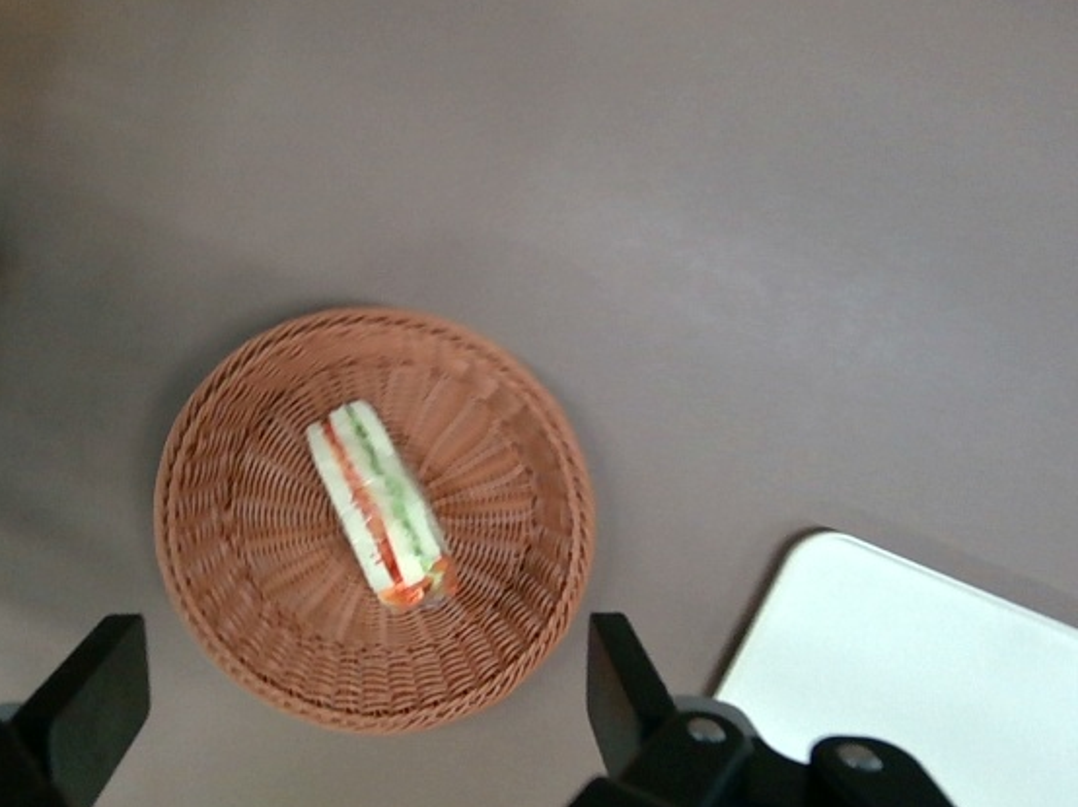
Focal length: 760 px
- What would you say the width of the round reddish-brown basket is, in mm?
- Roughly 290 millimetres
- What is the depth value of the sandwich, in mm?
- Roughly 457 millimetres
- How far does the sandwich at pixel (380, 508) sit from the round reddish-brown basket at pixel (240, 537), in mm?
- Roughly 147 millimetres
